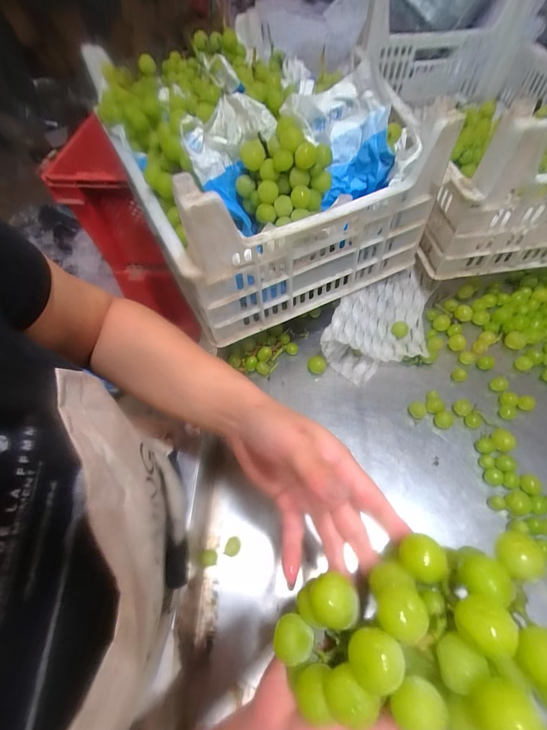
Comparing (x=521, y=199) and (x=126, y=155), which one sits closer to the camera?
(x=521, y=199)

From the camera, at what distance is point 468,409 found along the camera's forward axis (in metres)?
0.49

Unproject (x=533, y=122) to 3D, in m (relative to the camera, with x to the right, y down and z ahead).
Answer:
(0.274, -0.256, 0.353)

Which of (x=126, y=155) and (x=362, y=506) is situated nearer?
(x=362, y=506)

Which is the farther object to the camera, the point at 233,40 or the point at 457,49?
the point at 457,49

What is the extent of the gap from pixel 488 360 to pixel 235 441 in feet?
1.59

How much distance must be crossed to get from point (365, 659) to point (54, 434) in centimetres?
20.0

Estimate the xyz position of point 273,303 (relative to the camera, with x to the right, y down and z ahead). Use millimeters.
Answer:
(0, -92, 501)

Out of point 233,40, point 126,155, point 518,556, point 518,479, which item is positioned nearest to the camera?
point 518,556

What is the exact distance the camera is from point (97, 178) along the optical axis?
2.786 feet

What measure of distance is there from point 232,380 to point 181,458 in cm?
19.0

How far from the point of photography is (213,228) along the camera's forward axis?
1.205ft

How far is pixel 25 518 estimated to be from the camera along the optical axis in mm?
162

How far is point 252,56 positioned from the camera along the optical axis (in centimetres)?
65.5

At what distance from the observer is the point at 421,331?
1.935 feet

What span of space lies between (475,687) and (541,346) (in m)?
0.55

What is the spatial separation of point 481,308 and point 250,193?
1.490ft

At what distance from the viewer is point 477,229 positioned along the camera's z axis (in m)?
0.48

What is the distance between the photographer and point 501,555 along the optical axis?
0.20 m

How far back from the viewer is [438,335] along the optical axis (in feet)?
1.93

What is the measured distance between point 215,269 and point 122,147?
0.35 meters

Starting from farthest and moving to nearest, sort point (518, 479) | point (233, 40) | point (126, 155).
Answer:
point (233, 40) > point (126, 155) > point (518, 479)

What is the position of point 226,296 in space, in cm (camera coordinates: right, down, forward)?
(-6.3, -9.3, 44.9)
